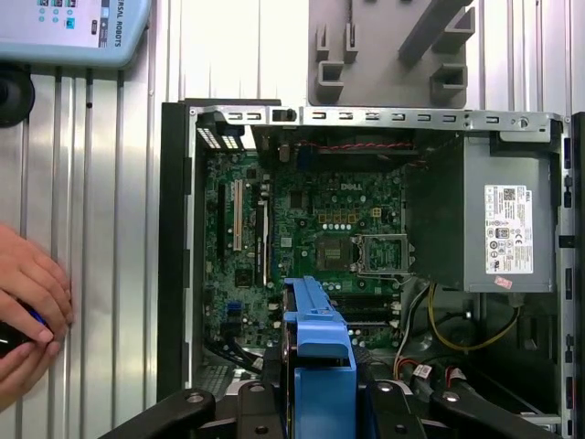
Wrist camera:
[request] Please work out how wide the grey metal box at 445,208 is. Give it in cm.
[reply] Approx. 15.7 cm.
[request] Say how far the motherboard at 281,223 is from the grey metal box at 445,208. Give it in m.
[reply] Approx. 0.192 m.
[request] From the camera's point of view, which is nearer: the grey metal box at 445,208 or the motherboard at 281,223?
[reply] The grey metal box.
